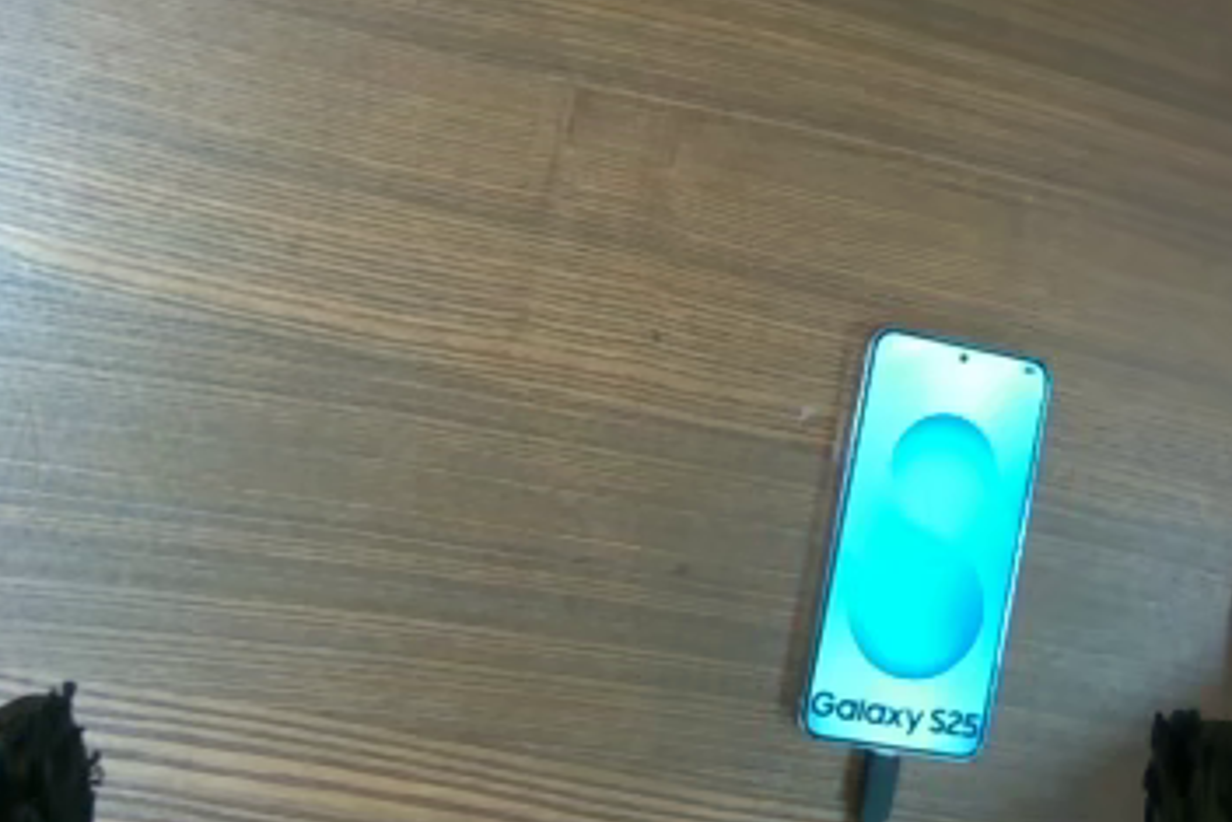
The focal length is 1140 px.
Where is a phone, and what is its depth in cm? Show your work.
Position in the image: (946, 421)
Edges: (891, 751), (960, 344)
Span in pixels = √((960 - 891)² + (751 - 344)²) = 413 px
Actual span ≈ 14.5 cm
Depth = focal length · actual span / span in pixels = 1140 · 14.5 / 413 = 40.0 cm
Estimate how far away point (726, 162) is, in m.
0.40
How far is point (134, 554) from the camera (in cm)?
35.5
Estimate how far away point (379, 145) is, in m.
0.37
